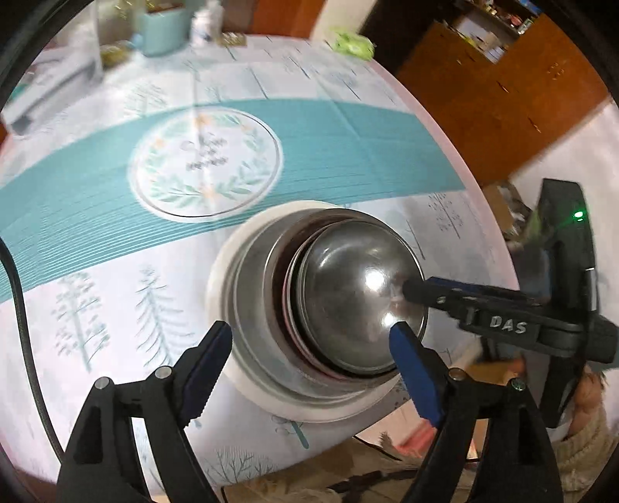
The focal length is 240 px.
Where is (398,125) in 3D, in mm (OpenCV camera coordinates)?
(191, -289, 417)

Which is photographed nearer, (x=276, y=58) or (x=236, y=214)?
(x=236, y=214)

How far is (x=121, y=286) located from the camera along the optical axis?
0.183 metres

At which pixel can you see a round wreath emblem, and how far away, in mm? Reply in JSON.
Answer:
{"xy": [206, 166], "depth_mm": 253}

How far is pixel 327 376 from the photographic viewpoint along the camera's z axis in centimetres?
14.6

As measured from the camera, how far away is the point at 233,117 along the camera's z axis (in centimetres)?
29.2

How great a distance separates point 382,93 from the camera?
461mm

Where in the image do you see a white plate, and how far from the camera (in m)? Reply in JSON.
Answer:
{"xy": [270, 395], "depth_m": 0.195}

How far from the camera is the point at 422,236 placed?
322 millimetres

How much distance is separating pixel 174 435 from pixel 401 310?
0.539ft

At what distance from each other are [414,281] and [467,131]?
189.2cm

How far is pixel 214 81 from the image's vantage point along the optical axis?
311 millimetres

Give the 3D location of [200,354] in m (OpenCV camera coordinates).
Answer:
(-0.043, 0.037, 0.085)

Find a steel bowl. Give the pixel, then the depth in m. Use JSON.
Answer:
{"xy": [355, 302], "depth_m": 0.160}

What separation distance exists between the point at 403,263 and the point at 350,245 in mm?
46

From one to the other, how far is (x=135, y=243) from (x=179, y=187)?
81 mm

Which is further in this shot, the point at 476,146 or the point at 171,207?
the point at 476,146

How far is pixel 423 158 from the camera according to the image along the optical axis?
40.0 centimetres

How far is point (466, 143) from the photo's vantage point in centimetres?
135.2

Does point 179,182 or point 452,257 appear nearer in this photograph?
point 179,182

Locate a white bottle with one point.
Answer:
(211,26)
